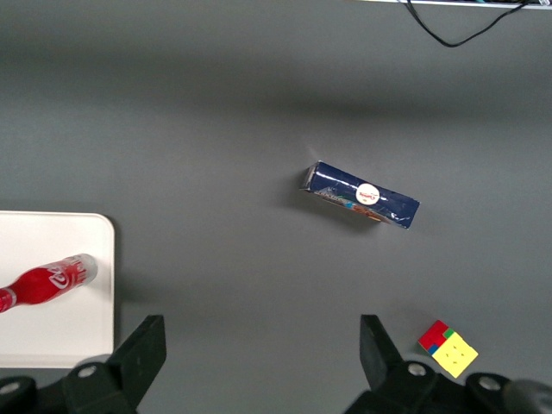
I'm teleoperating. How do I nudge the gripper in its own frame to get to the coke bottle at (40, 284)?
Left 0.314 meters, down 0.087 meters, forward 0.277 meters
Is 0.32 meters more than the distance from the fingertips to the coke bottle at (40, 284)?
No
